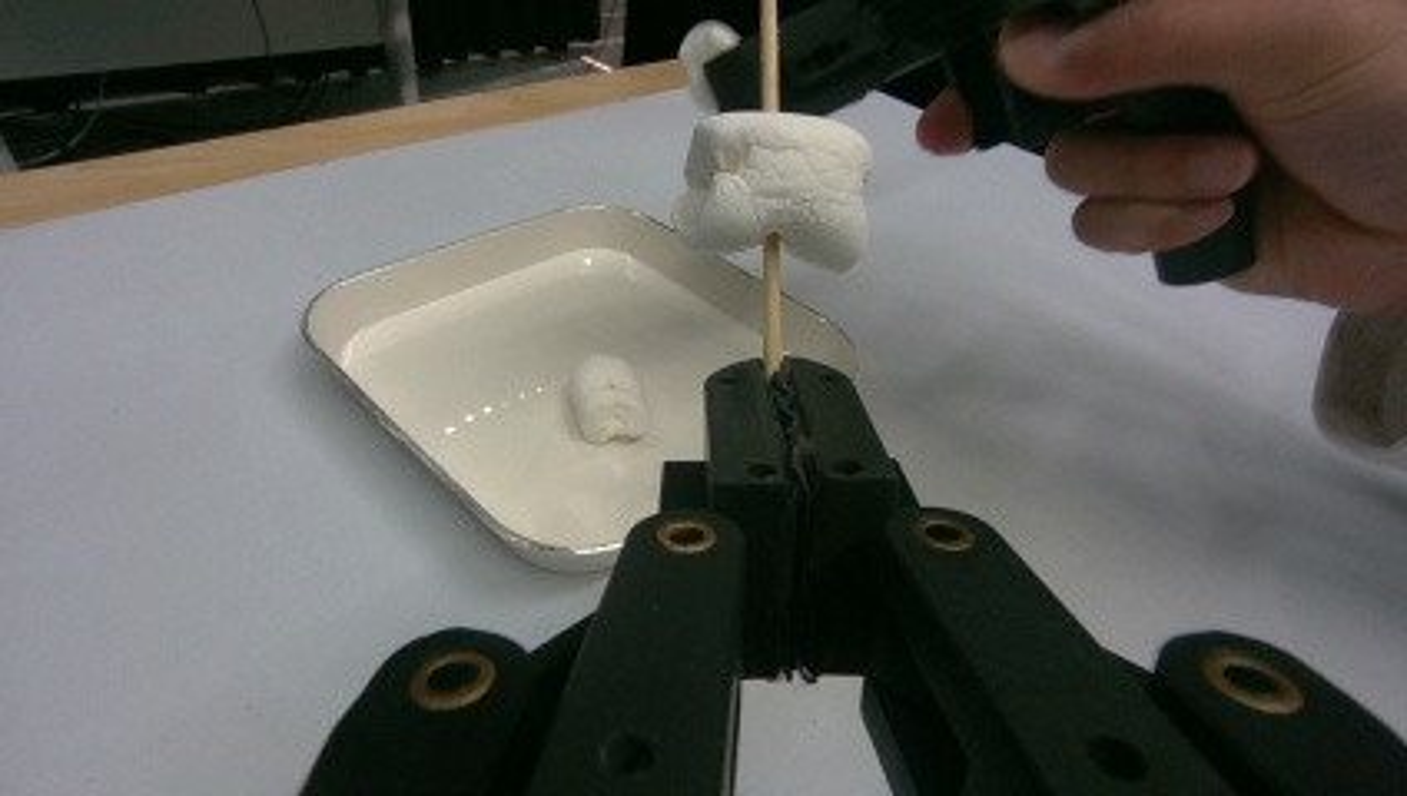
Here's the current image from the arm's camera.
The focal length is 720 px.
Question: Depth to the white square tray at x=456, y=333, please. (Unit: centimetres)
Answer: 26.3 centimetres, roughly.

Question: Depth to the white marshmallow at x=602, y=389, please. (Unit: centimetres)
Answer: 24.4 centimetres, roughly.

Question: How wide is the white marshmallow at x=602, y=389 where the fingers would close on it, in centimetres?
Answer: Approximately 2.3 centimetres.

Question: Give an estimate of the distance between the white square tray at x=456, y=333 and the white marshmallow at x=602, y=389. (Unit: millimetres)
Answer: They're about 63 millimetres apart.

